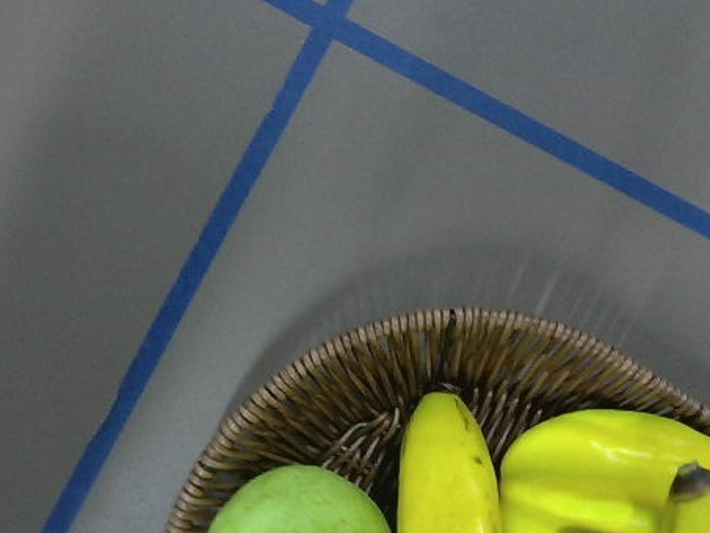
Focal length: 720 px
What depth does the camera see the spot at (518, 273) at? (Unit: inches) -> 12.4 inches
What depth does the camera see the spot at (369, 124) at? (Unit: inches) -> 12.1 inches
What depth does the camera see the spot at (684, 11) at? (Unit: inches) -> 12.4 inches
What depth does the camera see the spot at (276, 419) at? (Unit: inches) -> 11.1 inches
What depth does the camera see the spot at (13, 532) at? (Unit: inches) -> 12.0 inches
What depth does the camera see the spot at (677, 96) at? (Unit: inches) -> 12.5 inches
